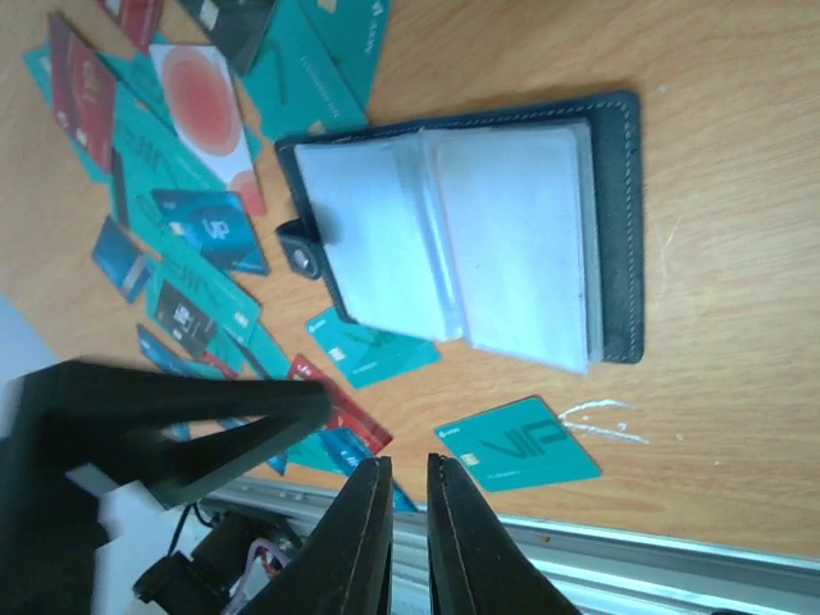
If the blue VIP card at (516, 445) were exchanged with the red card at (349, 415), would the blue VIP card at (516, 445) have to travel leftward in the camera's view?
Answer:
yes
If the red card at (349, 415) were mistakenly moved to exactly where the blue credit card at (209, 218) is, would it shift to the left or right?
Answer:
left
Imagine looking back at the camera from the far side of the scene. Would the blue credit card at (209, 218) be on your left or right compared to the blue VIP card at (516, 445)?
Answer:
right
